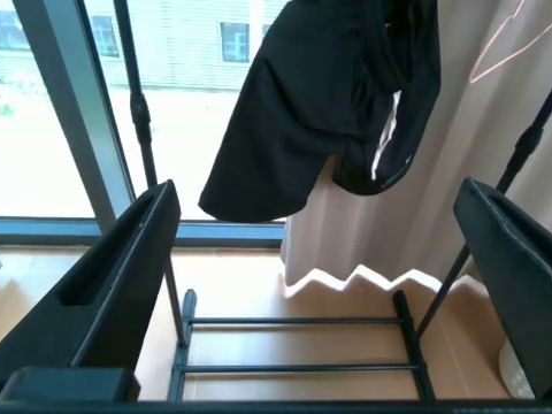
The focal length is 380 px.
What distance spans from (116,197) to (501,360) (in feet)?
4.544

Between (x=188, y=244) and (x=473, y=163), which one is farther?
(x=188, y=244)

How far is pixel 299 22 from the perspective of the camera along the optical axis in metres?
0.483

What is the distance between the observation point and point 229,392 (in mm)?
1154

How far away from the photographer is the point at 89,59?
108.7 cm

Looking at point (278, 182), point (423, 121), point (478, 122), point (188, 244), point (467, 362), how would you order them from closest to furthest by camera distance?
point (278, 182) < point (423, 121) < point (478, 122) < point (467, 362) < point (188, 244)

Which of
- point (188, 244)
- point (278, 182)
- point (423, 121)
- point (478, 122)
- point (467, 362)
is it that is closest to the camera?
point (278, 182)

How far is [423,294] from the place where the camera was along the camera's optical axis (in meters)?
1.449

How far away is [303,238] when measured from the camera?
1244 mm

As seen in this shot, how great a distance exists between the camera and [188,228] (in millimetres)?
1569

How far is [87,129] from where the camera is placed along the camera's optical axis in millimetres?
1079

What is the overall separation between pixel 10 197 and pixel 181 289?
80.8 cm

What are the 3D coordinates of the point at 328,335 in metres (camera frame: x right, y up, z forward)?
(0.185, -0.447, 1.307)

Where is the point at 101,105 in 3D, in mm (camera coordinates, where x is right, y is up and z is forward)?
(-525, 309, 1168)

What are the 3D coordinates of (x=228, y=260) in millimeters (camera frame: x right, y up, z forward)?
(-187, -214, 1530)

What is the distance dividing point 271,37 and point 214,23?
671 mm

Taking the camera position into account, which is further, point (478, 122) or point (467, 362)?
point (467, 362)

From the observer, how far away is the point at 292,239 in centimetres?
121.0

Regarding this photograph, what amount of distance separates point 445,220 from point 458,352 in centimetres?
46.3

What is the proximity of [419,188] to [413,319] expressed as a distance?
0.519 m

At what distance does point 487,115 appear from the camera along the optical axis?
1.000m

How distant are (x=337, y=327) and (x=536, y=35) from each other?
1.030m
